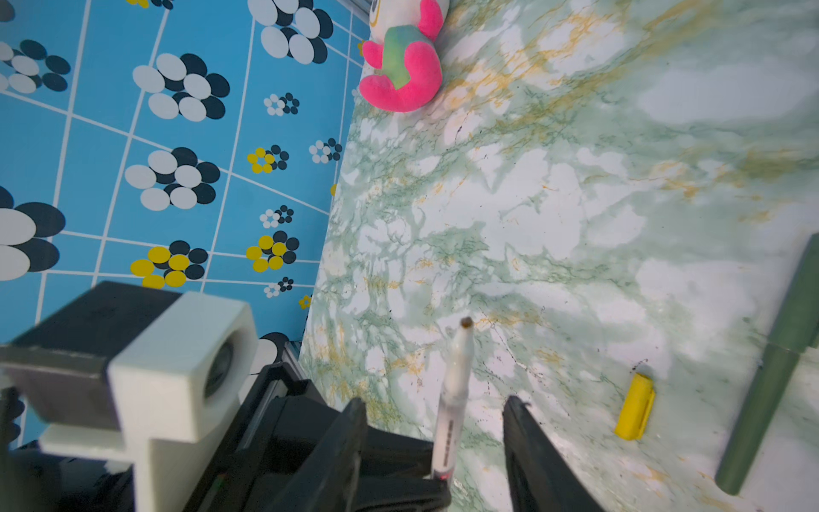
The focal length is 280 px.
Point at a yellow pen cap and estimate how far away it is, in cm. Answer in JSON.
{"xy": [635, 406], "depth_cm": 18.7}
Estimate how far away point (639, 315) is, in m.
0.20
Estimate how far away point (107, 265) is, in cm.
45.3
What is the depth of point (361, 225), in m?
0.49
